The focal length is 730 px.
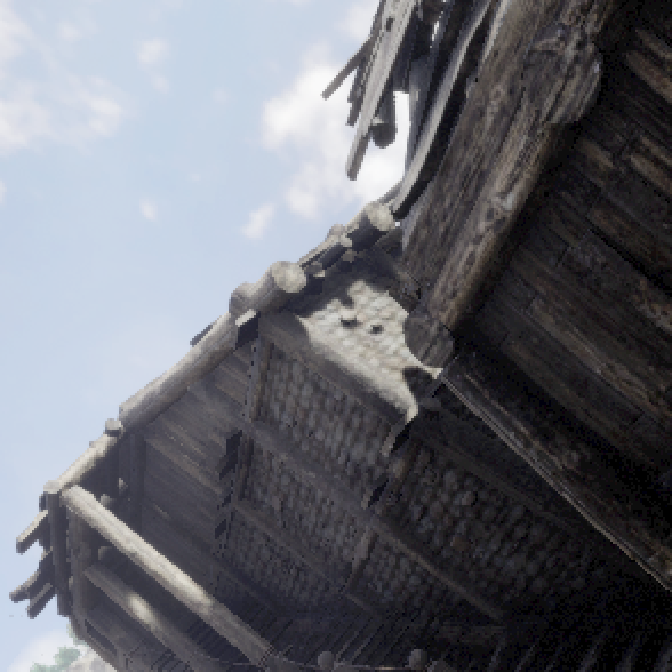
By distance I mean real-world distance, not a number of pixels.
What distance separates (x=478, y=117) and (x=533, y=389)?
2.24 meters

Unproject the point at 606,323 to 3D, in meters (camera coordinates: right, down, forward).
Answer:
(2.07, -0.07, 5.61)

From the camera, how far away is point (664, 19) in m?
4.61

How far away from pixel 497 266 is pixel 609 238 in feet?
3.01

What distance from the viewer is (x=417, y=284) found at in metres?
6.91

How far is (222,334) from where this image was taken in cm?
1214

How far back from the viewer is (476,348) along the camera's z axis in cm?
651

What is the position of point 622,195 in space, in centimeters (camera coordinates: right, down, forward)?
(194, -91, 511)

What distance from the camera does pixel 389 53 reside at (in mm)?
7348

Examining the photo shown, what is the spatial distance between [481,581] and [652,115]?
26.7 ft

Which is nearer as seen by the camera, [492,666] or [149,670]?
[492,666]

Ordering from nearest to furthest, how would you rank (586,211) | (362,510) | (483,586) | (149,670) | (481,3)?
(586,211), (481,3), (483,586), (362,510), (149,670)

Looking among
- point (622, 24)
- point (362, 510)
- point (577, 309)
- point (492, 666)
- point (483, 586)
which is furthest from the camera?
point (362, 510)

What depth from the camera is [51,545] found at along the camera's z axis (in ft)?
49.7

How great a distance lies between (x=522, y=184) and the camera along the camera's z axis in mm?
5456

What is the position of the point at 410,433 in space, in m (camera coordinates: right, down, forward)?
(1.07, 1.43, 10.36)

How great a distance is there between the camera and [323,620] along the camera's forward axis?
14.3m

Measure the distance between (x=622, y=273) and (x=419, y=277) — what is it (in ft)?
6.05

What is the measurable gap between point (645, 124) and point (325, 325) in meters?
7.10

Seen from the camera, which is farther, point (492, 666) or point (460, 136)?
point (492, 666)

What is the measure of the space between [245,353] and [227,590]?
7399 mm

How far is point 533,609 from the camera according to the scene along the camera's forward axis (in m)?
10.7

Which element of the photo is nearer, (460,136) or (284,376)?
(460,136)
